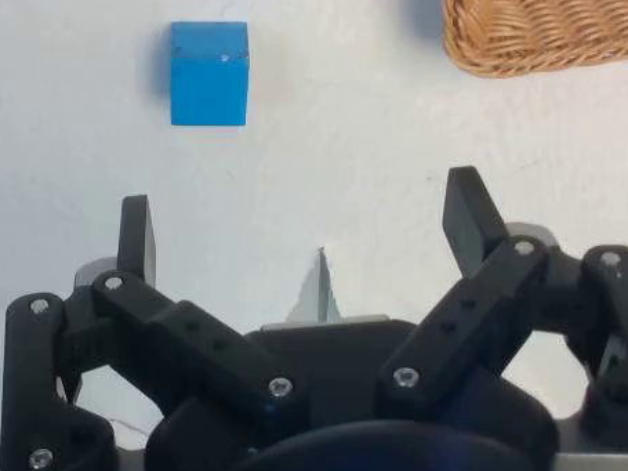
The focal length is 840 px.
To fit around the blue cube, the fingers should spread 5 centimetres.
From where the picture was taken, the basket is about 52 centimetres away.
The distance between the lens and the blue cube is 53 centimetres.
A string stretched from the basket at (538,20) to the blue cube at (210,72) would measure 20 centimetres.
